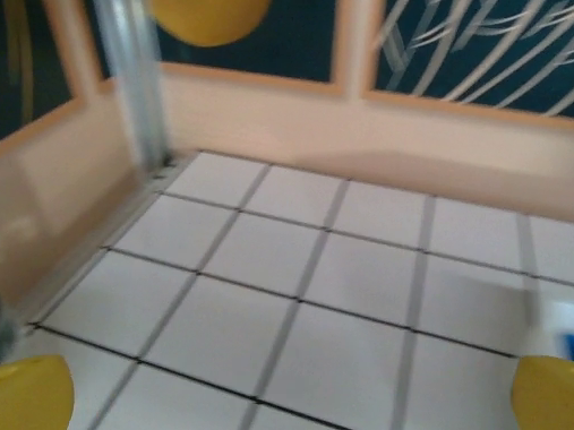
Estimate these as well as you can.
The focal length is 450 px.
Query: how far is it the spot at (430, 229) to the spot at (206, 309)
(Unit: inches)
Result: 9.7 in
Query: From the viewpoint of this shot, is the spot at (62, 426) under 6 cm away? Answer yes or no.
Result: no
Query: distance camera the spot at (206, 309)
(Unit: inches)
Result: 15.3 in
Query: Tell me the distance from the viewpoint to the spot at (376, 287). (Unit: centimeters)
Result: 40.9 cm
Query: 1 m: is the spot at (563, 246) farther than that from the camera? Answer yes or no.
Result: no
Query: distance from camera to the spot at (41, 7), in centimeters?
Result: 40.6 cm
